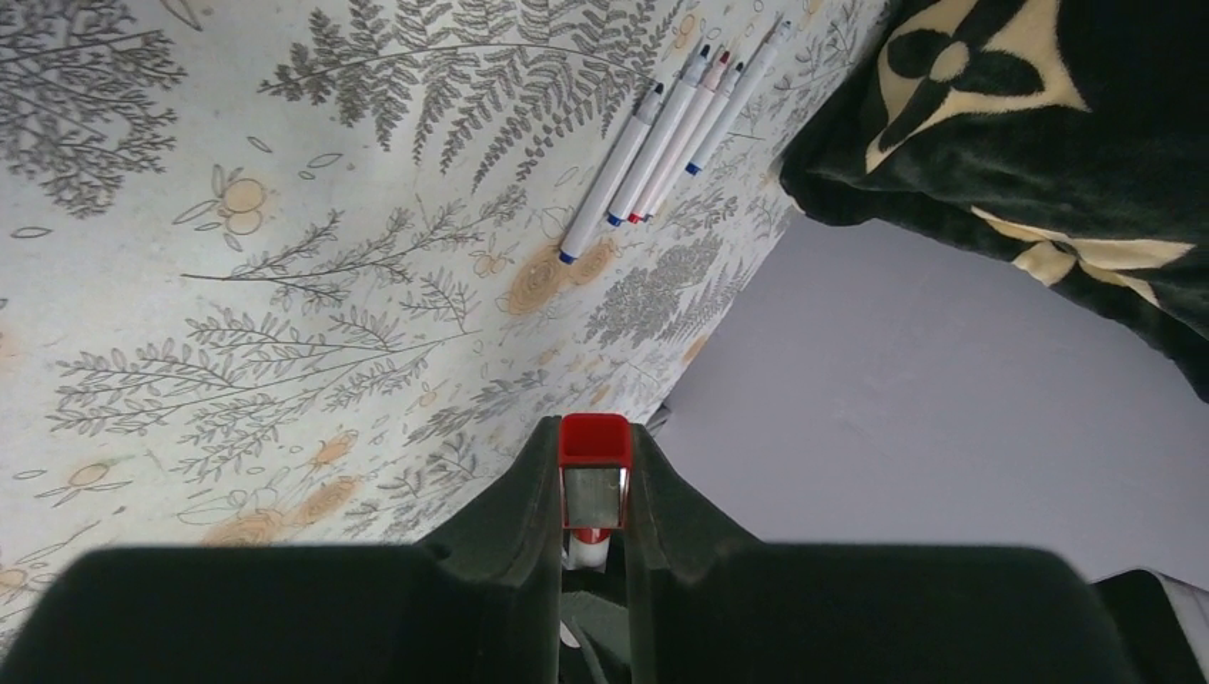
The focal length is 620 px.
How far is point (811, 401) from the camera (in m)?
0.68
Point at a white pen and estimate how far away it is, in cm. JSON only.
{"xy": [580, 234], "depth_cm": 27.5}
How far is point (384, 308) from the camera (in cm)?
21.9
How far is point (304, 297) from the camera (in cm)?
18.7
